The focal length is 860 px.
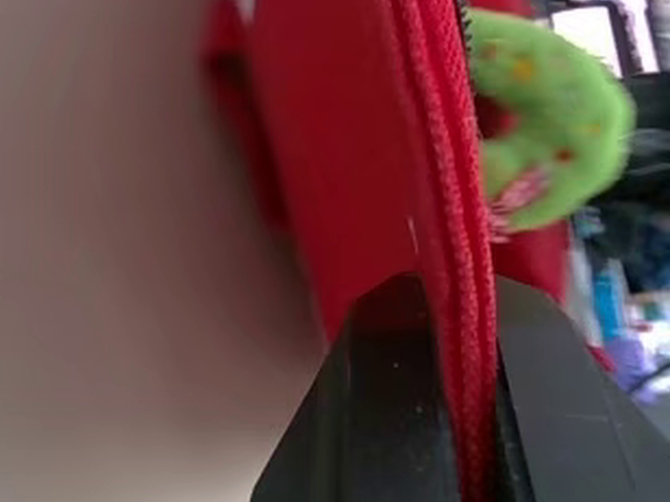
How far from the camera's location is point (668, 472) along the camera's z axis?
61 mm

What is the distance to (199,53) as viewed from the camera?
18.3 centimetres

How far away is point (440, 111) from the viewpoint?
6.5 centimetres

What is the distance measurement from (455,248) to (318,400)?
1.6cm

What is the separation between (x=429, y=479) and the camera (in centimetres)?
6.0

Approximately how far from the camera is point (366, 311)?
7.3cm

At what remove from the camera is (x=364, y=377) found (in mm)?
67

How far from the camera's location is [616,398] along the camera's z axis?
0.065 metres

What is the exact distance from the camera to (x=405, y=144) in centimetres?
6.8

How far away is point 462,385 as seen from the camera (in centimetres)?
6.7

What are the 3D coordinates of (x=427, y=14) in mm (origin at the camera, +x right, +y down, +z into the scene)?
(7, -18, 65)

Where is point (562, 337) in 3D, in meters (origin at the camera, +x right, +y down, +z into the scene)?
(0.019, 0.007, 0.069)

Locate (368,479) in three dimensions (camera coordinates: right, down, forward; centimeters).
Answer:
(0.2, 1.6, 6.0)
